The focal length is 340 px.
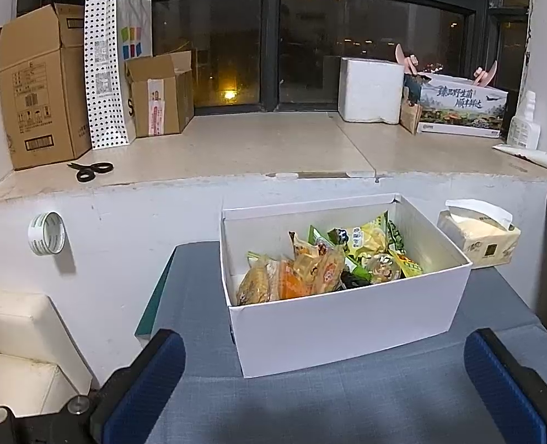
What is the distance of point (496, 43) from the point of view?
0.848 m

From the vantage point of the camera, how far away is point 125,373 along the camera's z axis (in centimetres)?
8.5

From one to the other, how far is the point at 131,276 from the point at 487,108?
101.4 cm

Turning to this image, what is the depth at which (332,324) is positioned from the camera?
1.116 feet

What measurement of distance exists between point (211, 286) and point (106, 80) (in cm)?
57.2

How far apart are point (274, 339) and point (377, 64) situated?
30.20 inches

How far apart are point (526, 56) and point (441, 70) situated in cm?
33.6

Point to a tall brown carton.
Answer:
(42, 95)

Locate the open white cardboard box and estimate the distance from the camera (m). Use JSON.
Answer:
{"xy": [350, 326], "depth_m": 0.348}

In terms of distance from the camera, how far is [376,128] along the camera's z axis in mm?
843

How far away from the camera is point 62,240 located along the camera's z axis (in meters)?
0.597

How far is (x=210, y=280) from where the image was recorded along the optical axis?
20.70 inches

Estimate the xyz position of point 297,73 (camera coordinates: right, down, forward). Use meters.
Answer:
(0.063, -0.472, 1.005)

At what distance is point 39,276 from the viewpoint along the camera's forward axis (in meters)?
0.658

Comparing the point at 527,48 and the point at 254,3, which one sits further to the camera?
the point at 254,3

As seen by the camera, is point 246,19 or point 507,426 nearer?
point 507,426

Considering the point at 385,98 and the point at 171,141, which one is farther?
the point at 385,98

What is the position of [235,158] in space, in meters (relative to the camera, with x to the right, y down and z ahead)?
(-0.074, -0.121, 0.644)

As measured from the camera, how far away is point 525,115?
2.288 feet
